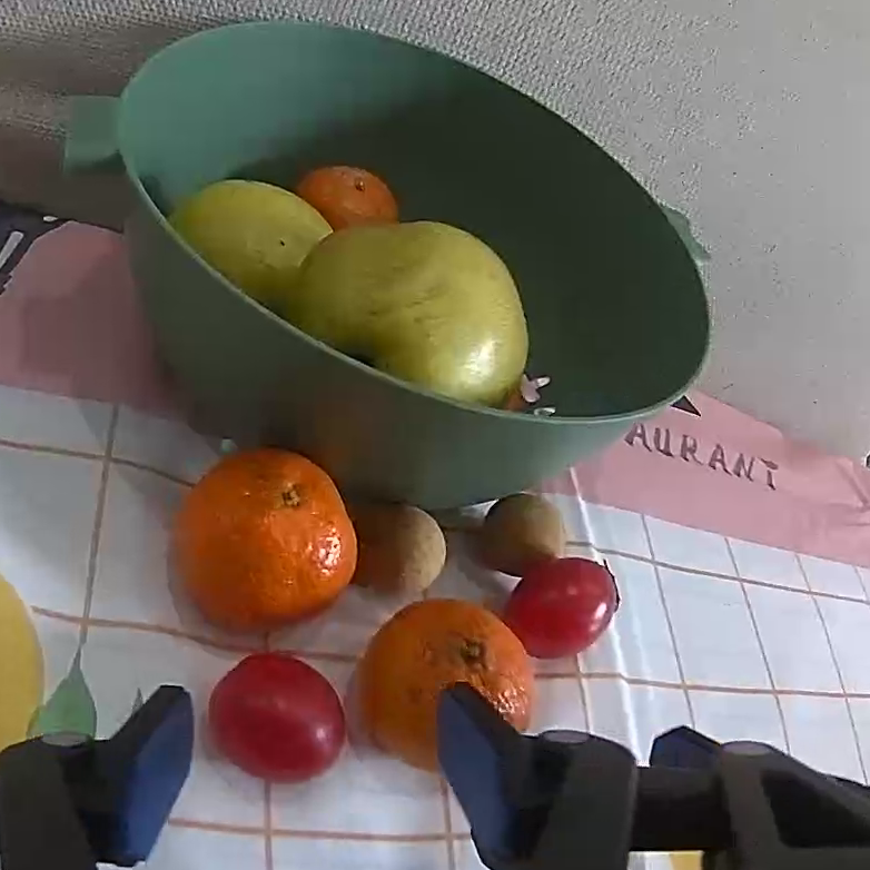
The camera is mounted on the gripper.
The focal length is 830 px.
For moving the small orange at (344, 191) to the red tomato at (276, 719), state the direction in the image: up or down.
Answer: down
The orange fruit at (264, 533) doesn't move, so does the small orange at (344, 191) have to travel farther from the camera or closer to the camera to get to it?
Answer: closer
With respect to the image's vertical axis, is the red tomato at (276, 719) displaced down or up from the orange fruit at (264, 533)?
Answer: down
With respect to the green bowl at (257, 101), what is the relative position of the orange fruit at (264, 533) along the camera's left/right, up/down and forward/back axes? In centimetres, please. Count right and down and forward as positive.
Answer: [+1.0, +15.7, -8.7]
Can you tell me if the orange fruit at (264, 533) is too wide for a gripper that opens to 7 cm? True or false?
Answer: false
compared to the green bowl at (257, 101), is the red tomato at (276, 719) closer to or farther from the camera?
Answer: closer
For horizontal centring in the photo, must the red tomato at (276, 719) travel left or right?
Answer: right
